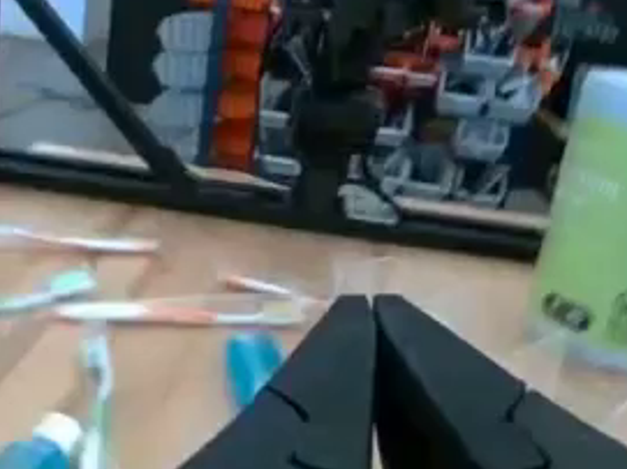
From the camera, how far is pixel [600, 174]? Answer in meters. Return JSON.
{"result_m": 0.536}
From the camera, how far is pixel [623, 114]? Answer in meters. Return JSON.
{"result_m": 0.519}
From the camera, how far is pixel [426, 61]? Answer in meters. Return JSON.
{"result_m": 2.392}
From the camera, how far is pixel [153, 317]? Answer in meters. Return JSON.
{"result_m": 0.536}
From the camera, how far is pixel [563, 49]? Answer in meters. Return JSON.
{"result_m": 2.360}
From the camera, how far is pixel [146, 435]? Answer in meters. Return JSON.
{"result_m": 0.409}
